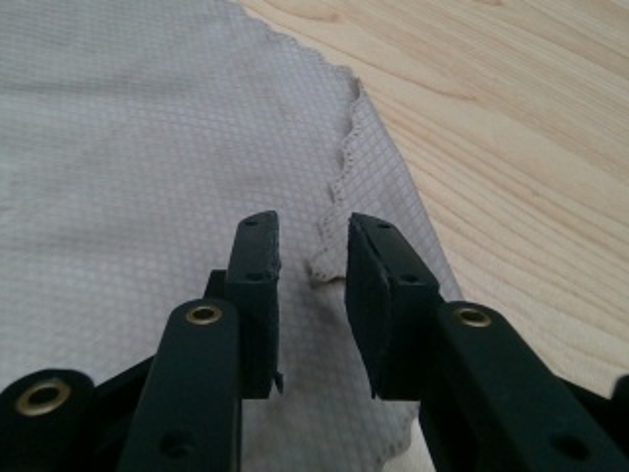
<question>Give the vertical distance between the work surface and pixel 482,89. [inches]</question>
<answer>0.0 inches</answer>
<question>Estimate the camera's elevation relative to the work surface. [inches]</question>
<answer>4.5 inches</answer>
